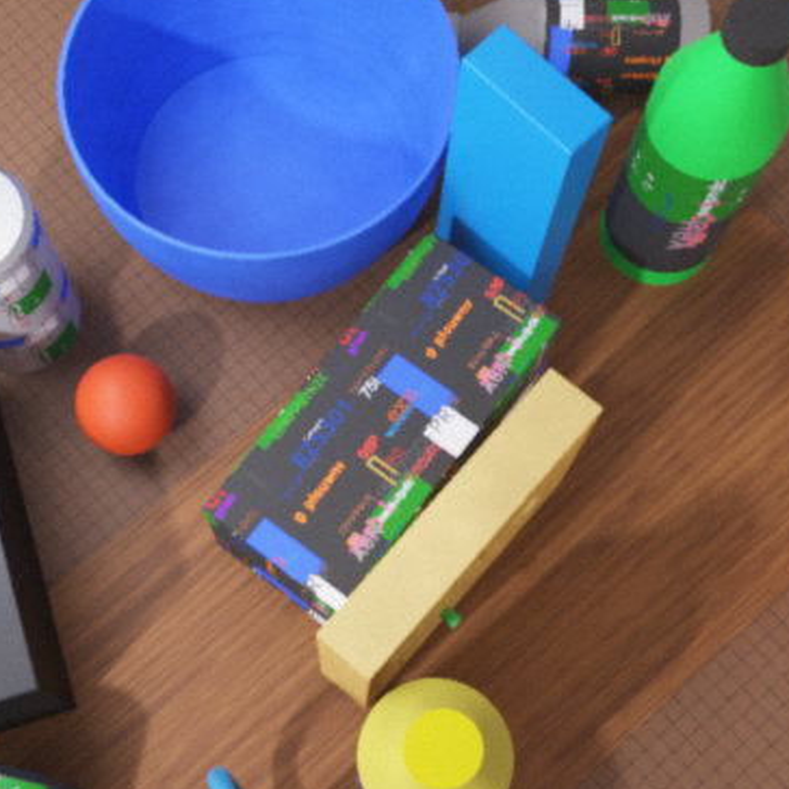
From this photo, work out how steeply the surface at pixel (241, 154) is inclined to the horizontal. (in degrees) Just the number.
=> 0
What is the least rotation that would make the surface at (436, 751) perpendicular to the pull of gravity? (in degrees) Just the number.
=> 0
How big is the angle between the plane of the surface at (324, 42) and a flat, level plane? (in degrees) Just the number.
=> 67
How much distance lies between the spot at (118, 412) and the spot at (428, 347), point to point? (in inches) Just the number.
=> 6
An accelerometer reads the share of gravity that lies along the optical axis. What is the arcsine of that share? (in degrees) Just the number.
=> 70
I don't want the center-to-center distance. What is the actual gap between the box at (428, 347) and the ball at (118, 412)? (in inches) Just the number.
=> 2
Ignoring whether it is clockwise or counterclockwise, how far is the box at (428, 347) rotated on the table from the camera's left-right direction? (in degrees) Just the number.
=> 54
